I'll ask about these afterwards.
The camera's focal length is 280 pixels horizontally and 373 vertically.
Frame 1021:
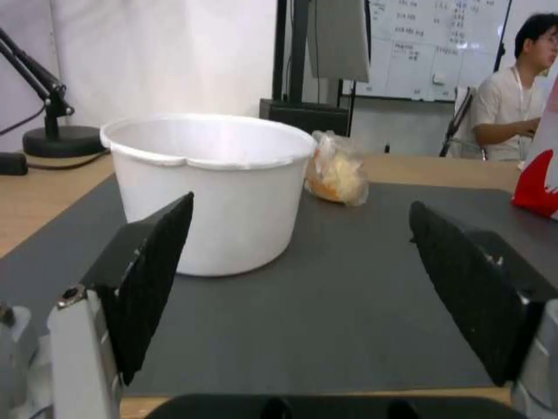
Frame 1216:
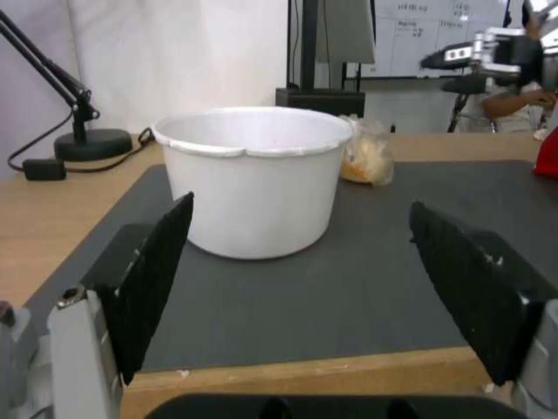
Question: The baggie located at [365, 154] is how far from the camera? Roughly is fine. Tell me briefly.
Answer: Approximately 0.43 metres.

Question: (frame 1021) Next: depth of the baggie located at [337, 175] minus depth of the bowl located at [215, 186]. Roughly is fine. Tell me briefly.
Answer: My estimate is 0.18 metres.

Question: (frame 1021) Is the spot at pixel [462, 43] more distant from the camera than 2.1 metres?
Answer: Yes

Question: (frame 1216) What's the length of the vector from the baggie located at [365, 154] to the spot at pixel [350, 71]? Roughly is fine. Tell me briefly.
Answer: Roughly 2.49 metres in a straight line.

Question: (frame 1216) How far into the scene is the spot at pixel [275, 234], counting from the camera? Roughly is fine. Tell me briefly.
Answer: Close to 0.28 metres.

